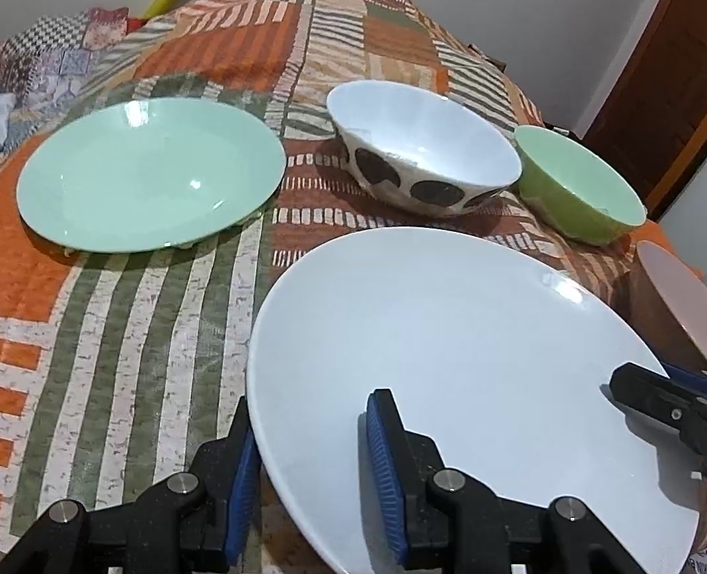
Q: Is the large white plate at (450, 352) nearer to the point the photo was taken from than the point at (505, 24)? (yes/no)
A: Yes.
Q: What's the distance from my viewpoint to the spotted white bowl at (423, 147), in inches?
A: Approximately 12.4 inches.
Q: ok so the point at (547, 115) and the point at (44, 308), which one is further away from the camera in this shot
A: The point at (547, 115).
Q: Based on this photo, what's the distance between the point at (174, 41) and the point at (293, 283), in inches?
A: Approximately 17.9 inches.
